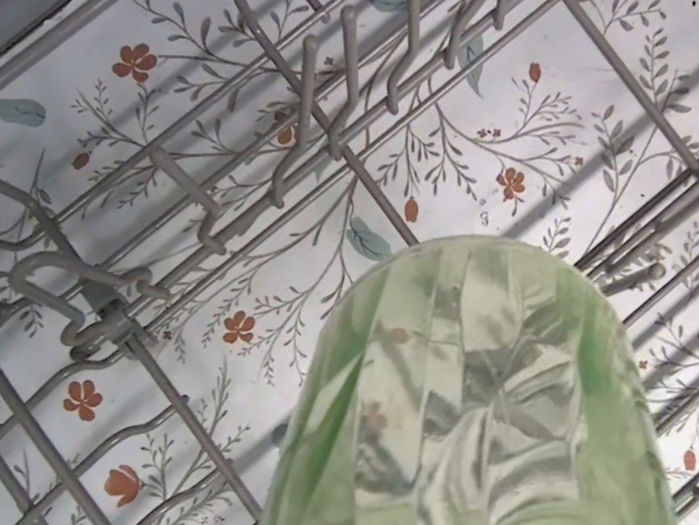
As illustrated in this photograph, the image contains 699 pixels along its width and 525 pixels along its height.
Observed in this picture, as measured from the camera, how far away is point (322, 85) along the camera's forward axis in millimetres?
321

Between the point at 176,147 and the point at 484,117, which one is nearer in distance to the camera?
the point at 484,117

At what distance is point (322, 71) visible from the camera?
0.326m

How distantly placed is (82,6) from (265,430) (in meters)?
0.205

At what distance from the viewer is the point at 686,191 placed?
0.286 m

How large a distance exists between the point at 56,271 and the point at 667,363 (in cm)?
27.9

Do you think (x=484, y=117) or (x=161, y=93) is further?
(x=161, y=93)

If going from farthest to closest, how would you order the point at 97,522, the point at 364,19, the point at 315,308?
the point at 364,19
the point at 315,308
the point at 97,522

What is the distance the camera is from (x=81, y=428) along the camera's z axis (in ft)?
1.025

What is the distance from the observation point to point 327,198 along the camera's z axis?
0.313m

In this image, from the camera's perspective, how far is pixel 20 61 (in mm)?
322

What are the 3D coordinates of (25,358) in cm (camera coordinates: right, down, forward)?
(-14.1, 4.3, 32.2)

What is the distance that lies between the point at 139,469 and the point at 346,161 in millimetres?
158

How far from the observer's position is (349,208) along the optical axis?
1.020 ft

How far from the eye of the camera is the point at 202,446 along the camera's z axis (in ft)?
0.900

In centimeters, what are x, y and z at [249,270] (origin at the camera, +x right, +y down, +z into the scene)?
(-4.2, 0.5, 31.3)

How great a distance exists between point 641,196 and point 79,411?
270mm

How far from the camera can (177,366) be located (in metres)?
0.311

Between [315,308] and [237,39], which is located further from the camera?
[237,39]

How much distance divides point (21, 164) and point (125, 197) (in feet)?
0.166

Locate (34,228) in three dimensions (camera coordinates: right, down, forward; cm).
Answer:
(-13.9, -1.2, 33.3)

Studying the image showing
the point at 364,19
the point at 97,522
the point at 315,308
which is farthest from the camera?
the point at 364,19

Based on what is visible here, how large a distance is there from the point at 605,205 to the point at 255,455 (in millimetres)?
190
